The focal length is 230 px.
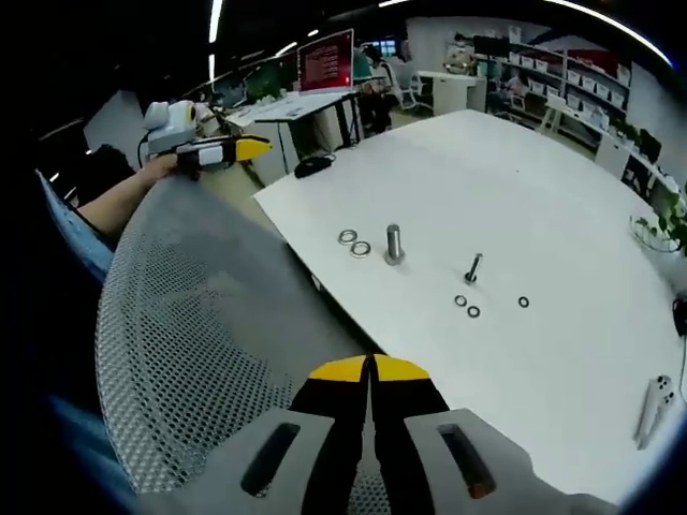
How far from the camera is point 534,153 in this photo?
58.7cm

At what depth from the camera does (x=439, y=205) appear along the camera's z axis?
0.44 m

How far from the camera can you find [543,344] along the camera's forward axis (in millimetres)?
224

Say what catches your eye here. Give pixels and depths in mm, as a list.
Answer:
- small metal washers (471, 310): 287 mm
- upright threaded stud (473, 268): 291 mm

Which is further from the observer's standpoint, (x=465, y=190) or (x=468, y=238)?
(x=465, y=190)

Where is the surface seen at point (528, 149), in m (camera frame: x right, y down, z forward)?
(0.641, -0.404, 0.612)

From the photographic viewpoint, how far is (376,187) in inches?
20.37

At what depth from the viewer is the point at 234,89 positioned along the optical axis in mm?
2826

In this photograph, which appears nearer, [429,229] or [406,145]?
[429,229]

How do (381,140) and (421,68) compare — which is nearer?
(381,140)

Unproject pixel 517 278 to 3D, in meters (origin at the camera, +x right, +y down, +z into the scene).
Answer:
(0.257, 0.037, 0.303)

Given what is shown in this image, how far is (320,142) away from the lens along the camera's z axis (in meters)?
2.44

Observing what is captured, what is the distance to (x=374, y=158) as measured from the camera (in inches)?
24.66

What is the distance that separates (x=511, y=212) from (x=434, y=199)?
0.18m

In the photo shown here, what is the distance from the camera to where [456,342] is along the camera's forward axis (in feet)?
0.86

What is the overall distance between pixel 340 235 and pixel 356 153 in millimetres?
371

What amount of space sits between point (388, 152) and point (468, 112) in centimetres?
75.8

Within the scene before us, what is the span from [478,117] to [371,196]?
896 millimetres
